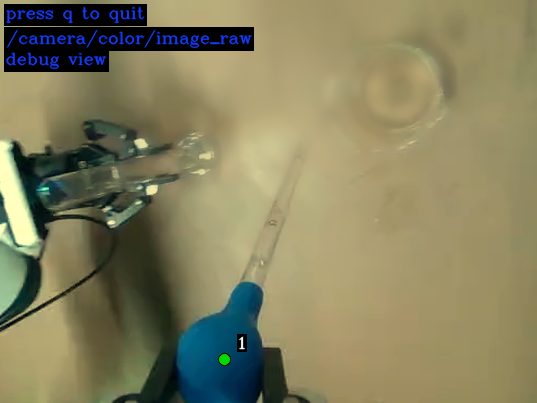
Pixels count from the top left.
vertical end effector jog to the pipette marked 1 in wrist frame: up 0.5 inches
